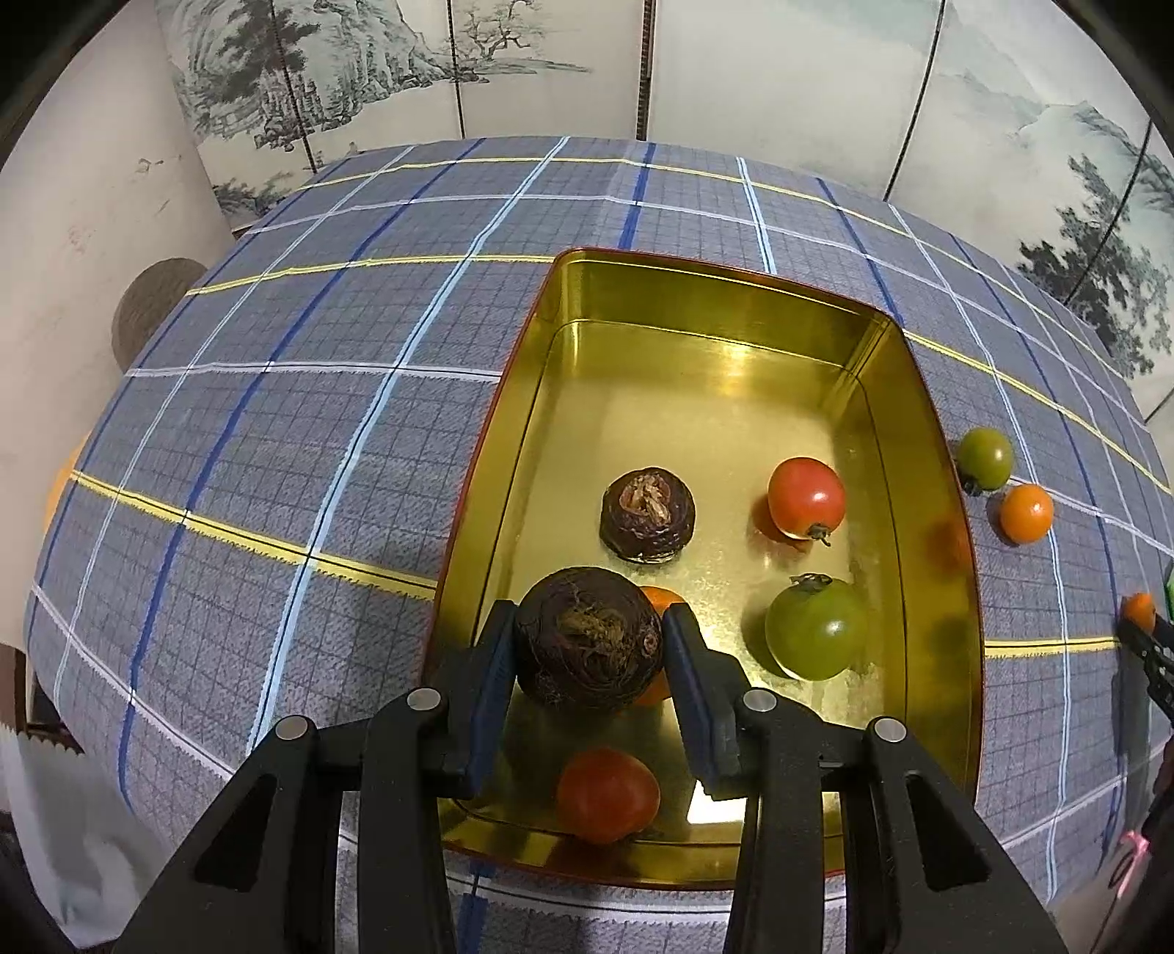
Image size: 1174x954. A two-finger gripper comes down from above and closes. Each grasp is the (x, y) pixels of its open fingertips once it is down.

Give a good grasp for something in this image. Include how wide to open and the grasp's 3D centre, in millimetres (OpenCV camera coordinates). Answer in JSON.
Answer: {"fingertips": [[745, 466], [843, 560]], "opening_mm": 58, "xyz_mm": [86, 7, 173]}

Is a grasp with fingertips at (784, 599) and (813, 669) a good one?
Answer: No

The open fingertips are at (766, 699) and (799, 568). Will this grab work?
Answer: Yes

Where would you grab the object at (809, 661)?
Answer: [[768, 561], [827, 707]]

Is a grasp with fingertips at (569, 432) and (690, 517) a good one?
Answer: No

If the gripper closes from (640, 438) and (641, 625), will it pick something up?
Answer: Yes

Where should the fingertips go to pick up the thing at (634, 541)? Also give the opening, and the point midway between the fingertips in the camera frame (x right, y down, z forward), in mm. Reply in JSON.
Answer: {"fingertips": [[575, 502], [716, 545]], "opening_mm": 57, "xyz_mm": [22, 11, 171]}

